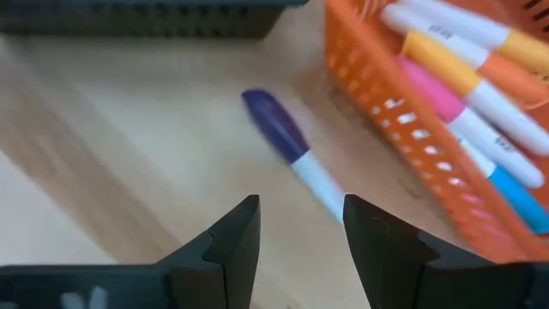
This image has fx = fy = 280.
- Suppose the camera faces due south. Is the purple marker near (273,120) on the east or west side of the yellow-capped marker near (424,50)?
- East.
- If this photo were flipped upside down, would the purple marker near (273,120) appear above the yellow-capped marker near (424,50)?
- Yes.
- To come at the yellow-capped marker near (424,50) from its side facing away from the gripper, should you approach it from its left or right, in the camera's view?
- Right.
